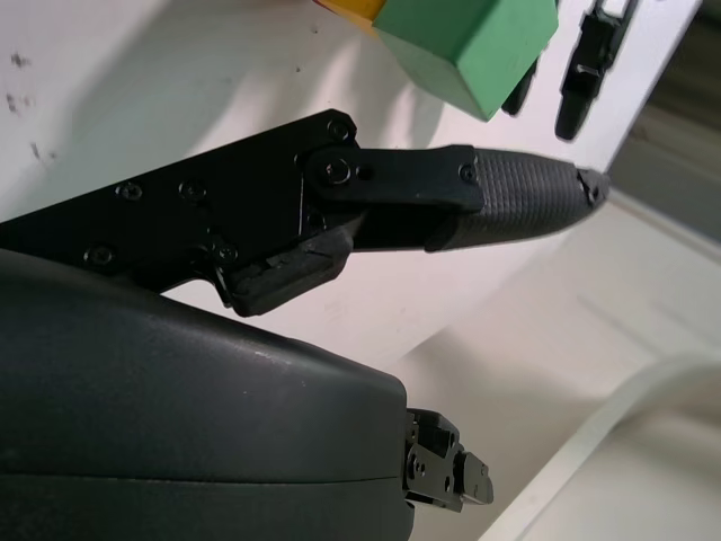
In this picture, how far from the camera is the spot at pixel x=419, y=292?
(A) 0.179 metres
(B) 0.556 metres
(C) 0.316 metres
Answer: B
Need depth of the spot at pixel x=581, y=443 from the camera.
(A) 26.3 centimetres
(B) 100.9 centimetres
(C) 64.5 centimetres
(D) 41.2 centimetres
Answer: C
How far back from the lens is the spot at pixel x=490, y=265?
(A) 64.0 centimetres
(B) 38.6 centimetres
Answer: A
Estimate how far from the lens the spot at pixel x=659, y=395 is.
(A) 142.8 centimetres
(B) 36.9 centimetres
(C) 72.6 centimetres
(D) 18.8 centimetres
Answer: C
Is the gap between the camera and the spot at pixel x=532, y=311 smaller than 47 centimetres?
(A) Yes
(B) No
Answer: B
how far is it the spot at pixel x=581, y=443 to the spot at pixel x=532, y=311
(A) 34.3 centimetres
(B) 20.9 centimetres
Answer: A
